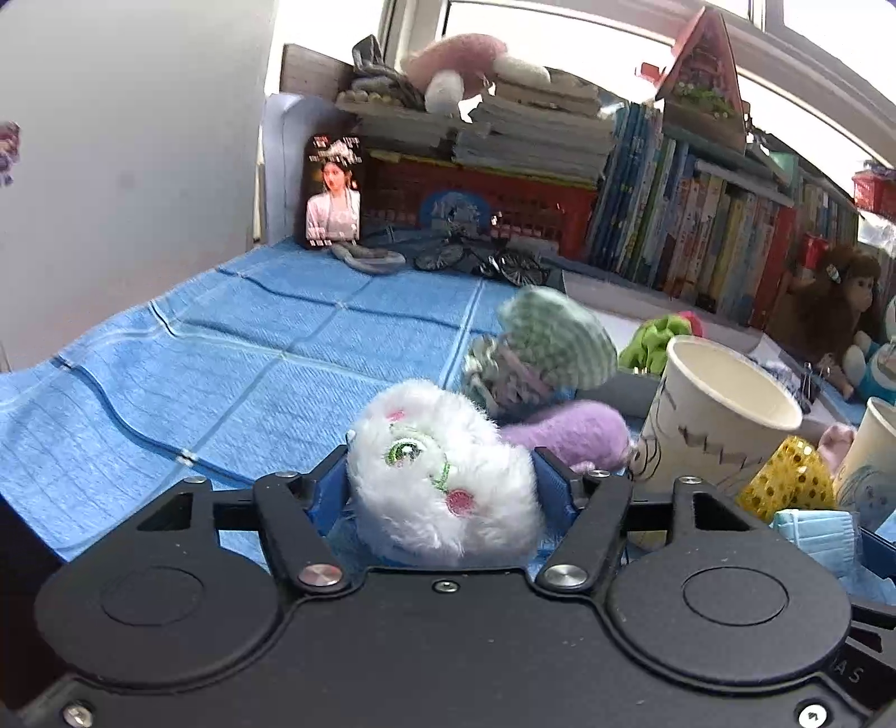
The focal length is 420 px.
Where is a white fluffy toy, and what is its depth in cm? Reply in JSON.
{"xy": [443, 494], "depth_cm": 12.0}
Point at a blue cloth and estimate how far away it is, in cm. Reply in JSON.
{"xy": [241, 375], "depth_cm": 24.3}
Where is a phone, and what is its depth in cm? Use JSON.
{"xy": [334, 160], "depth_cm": 50.7}
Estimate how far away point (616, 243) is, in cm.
56.7
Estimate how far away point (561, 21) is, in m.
0.612
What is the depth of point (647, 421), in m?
0.175
